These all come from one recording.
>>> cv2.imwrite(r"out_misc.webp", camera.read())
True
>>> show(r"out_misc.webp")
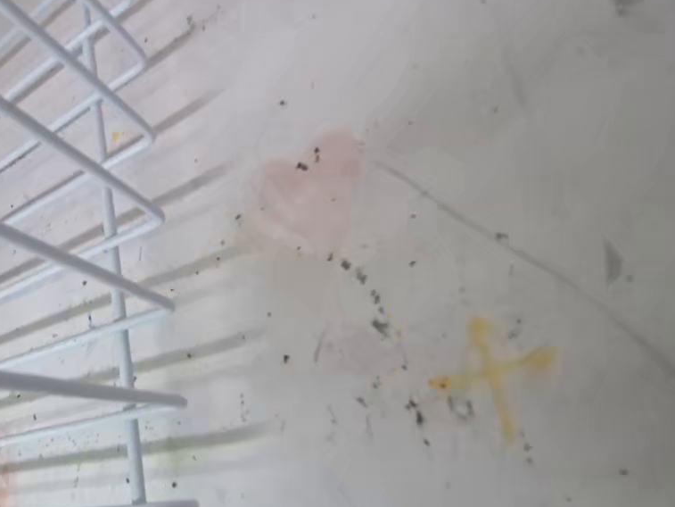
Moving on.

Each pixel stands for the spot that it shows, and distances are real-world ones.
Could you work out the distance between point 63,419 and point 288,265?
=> about 10.6 cm
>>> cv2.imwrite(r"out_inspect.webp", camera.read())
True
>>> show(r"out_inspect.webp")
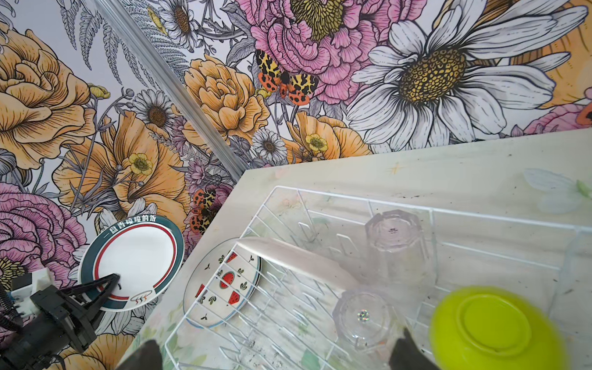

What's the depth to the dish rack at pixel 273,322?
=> about 42.5 cm
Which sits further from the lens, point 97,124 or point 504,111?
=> point 97,124
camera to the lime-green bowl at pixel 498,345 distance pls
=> about 22.1 cm
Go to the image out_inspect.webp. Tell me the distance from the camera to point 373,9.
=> about 44.3 cm
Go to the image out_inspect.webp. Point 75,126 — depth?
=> about 56.4 cm
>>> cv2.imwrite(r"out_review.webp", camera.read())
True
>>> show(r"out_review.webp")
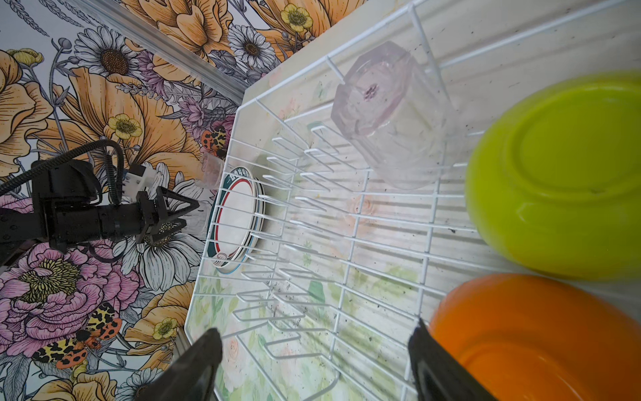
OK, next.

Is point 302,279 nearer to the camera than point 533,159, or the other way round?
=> point 533,159
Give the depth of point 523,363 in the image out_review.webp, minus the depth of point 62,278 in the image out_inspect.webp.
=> -41.4 cm
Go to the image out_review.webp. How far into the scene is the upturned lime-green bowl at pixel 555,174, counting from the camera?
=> about 10.6 cm
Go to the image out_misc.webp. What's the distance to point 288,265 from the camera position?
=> about 18.1 cm
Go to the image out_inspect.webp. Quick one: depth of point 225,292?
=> about 50.2 cm
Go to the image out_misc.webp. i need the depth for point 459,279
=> about 16.2 cm
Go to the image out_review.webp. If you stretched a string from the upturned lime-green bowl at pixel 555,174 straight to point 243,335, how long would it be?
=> about 46.7 cm
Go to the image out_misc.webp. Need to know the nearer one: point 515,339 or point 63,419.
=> point 515,339
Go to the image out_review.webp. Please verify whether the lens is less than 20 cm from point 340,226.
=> no
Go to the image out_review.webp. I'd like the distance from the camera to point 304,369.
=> about 30.0 cm
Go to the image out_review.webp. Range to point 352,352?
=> about 25.4 cm
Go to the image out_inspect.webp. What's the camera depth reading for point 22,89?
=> about 49.9 cm
